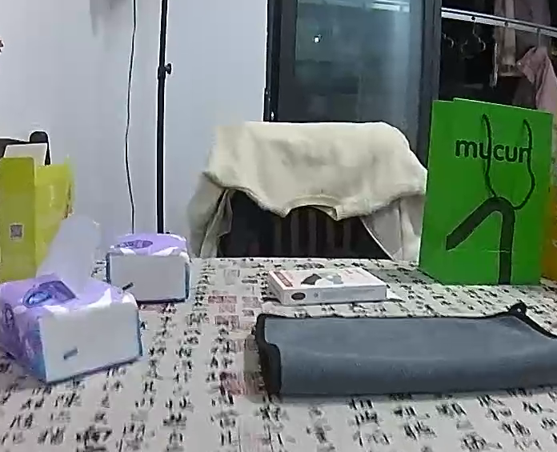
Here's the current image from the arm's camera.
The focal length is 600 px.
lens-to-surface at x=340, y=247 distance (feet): 5.6
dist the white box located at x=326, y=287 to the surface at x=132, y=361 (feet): 0.9
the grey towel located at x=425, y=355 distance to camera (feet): 1.5
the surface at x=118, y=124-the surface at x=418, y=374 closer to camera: surface at x=418, y=374
